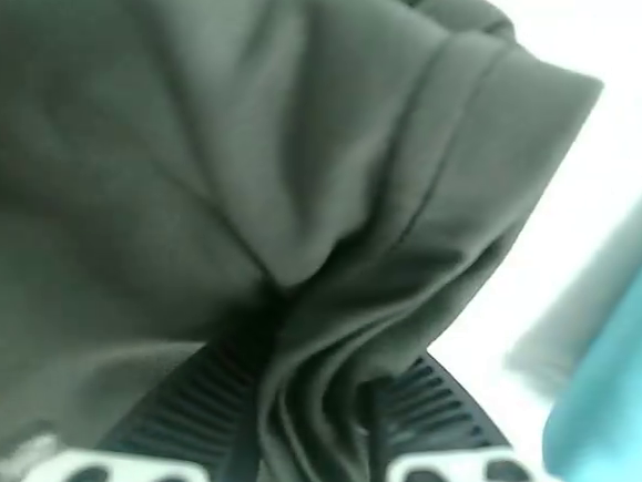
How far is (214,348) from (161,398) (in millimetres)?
17

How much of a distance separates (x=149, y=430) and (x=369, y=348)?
0.046 m

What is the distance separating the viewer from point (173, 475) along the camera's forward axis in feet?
0.238

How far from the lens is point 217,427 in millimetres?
88

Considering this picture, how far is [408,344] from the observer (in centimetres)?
10.7

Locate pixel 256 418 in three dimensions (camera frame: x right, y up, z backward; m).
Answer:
(-0.013, -0.035, -0.099)

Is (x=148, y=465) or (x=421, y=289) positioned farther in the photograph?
(x=421, y=289)

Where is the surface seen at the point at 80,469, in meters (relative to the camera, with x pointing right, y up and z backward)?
(-0.035, -0.033, -0.074)

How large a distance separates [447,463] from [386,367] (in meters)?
0.030

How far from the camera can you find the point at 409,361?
105 millimetres

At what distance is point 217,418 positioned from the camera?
9.0cm

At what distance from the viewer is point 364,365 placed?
0.347 feet

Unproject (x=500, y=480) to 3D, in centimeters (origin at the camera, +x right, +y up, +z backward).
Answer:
(2.7, -3.6, -7.5)

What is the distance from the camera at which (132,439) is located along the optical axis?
8.4 centimetres

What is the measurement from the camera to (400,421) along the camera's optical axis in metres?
0.088

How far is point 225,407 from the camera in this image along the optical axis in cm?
9.3

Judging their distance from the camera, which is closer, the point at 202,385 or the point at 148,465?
the point at 148,465

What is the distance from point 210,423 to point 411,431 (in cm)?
3.6

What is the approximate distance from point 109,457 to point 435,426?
0.174 ft
